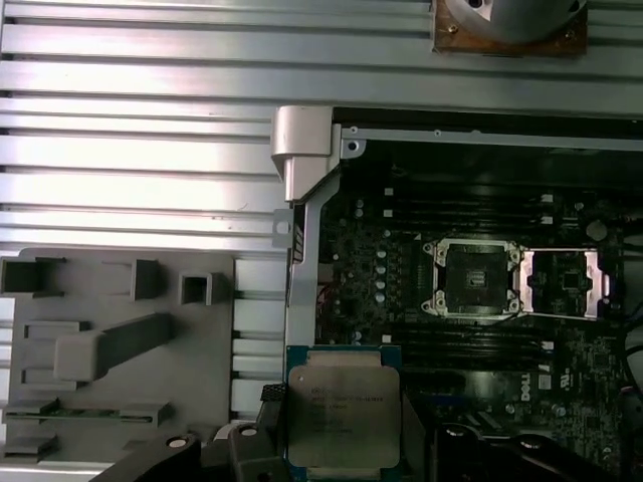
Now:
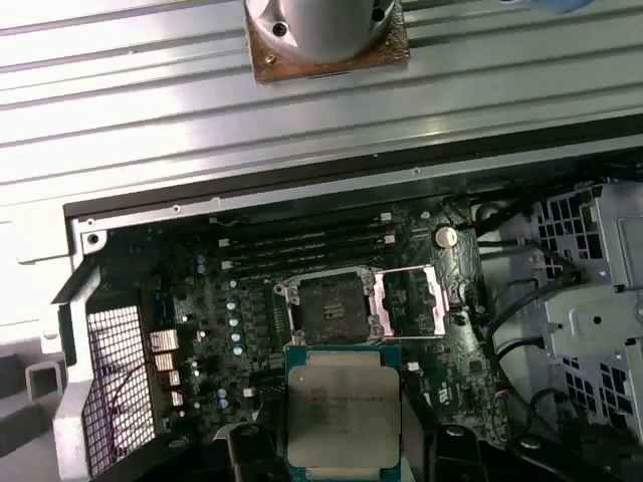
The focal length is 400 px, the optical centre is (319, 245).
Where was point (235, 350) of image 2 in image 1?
[377, 297]
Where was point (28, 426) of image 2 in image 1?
[158, 331]
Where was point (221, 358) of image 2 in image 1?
[359, 303]
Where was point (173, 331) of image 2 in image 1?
[328, 266]
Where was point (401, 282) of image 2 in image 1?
[543, 265]
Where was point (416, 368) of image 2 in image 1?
[550, 347]
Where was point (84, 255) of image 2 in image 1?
[340, 159]
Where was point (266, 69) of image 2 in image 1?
[446, 38]
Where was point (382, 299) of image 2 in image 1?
[527, 276]
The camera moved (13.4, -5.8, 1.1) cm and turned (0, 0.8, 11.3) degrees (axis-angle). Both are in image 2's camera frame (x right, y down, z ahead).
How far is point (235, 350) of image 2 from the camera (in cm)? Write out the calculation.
Same point in image 1: (377, 297)
Lens distortion: small
Corrected for the turn = (377, 297) rotated by (0, -0.8, -11.3) degrees = (380, 285)
Parallax in x = 380 − 235 = 145 px
Pixels from centre = 380 − 319 = 61 px
Depth = (focal length × move right − pixels from centre × move ahead) / parallax = (400 × 13.4 − 61 × 1.1) / 145 = (5360 − 67.1) / 145 = 5292.9 / 145 = 36.5 cm
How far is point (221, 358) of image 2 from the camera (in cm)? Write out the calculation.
Same point in image 1: (359, 303)
Lens distortion: small
Corrected for the turn = (359, 303) rotated by (0, -0.8, -11.3) degrees = (364, 295)
Parallax in x = 364 − 221 = 143 px
Pixels from centre = 364 − 319 = 45 px
Depth = (focal length × move right − pixels from centre × move ahead) / parallax = (400 × 13.4 − 45 × 1.1) / 143 = (5360 − 49.5) / 143 = 5310.5 / 143 = 37.1 cm
